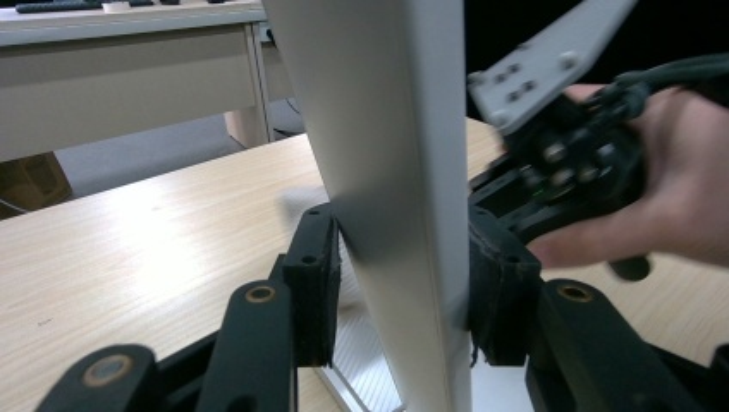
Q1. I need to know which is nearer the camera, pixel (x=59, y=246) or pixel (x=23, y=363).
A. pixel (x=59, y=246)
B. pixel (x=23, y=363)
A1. B

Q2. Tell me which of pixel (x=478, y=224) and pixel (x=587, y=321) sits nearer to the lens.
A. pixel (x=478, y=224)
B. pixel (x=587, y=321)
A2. B

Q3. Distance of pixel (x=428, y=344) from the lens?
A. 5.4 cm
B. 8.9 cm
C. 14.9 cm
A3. B

